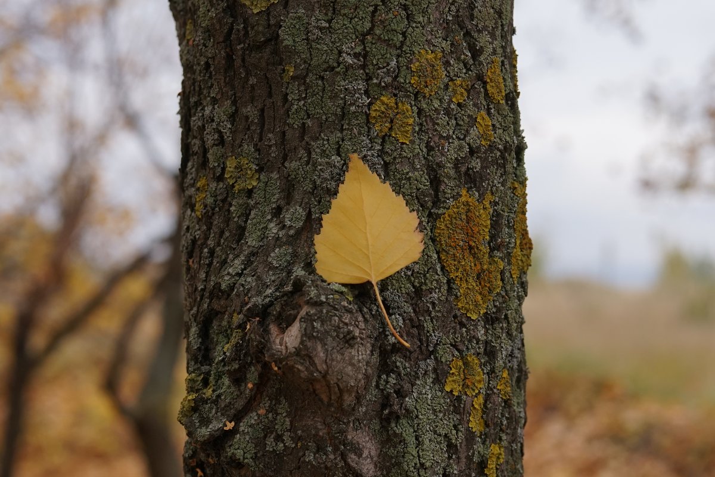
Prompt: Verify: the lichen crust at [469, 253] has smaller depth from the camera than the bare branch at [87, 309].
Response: yes

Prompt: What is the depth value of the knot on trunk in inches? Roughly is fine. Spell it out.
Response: fifteen inches

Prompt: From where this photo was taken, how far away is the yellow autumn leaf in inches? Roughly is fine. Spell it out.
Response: seventeen inches

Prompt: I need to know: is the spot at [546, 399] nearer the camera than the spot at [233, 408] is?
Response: no

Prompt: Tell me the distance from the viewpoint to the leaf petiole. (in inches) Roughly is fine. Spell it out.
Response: sixteen inches

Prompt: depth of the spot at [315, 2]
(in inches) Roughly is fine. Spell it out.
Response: seventeen inches

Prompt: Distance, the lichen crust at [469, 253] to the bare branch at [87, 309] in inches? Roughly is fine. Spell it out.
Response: sixty-nine inches

